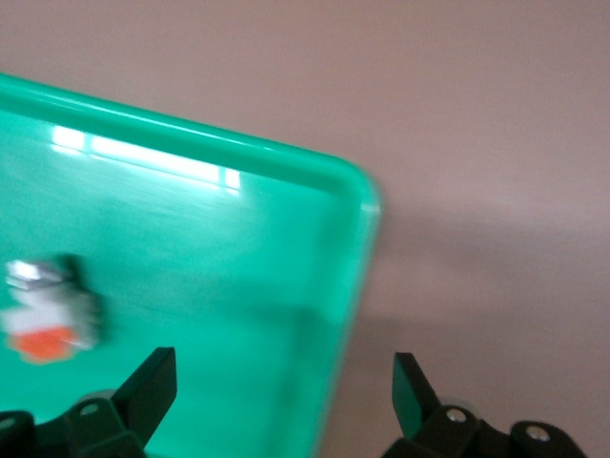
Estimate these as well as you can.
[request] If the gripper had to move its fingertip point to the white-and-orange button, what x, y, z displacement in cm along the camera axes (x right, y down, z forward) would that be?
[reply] (-14.8, -1.5, 5.9)
